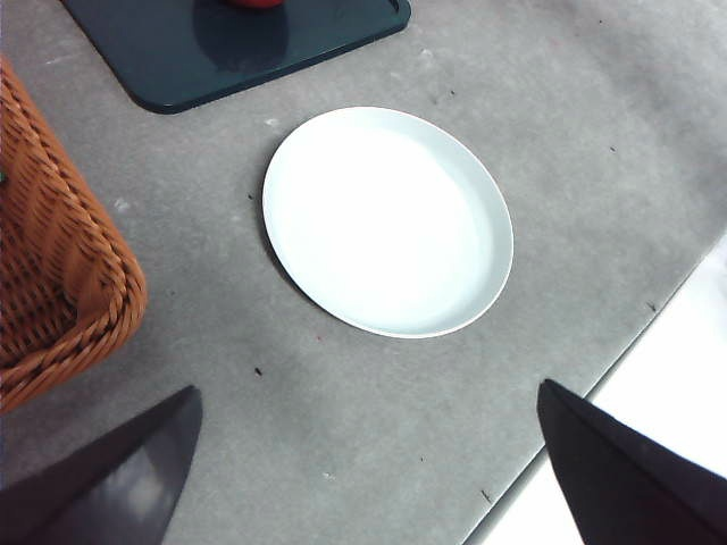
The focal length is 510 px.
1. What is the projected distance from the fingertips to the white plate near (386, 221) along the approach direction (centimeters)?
26.3 centimeters
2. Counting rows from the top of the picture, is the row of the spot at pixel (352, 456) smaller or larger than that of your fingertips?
larger
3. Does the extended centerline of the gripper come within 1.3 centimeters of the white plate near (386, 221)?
no
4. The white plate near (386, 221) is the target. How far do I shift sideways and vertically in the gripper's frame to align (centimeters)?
1.0 centimeters to the right / 2.6 centimeters down
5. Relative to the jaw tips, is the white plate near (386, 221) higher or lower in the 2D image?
higher
